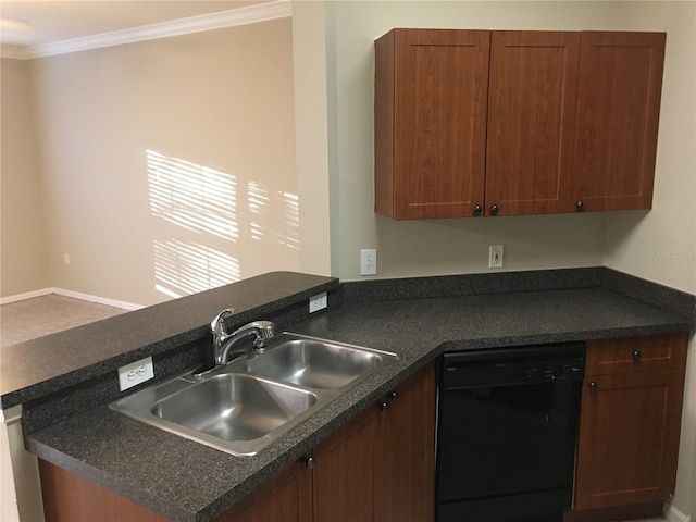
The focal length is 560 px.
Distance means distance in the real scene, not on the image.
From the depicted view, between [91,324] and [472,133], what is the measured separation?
167 cm

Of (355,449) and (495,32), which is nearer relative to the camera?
(355,449)

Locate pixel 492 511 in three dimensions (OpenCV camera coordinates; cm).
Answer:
(61, 105, 236)

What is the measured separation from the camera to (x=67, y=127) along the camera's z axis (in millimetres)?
6359

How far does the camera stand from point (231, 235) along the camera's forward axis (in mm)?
5234

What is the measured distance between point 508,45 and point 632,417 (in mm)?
1658

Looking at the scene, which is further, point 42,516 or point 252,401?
point 252,401

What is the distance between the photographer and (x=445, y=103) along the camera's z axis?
2344mm

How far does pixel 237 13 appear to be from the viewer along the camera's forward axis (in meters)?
4.73

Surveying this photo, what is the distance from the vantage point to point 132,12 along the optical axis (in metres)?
4.70

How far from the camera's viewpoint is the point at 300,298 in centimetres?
238

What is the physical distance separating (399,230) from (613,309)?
3.44 ft

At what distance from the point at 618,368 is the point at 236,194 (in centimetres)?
367

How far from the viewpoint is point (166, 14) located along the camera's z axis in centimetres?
480

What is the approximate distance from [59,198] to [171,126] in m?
2.22

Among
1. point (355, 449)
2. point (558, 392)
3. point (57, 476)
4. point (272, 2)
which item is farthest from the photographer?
point (272, 2)

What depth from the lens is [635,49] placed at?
95.8 inches

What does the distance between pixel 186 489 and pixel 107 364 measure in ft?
1.80

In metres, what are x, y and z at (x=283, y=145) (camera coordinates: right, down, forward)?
(-0.55, -0.98, 4.78)

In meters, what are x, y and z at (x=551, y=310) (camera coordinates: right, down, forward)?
(0.93, 0.23, 2.57)

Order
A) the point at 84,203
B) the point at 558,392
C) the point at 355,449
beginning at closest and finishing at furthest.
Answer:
the point at 355,449, the point at 558,392, the point at 84,203

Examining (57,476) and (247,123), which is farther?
(247,123)

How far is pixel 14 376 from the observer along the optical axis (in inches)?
57.6
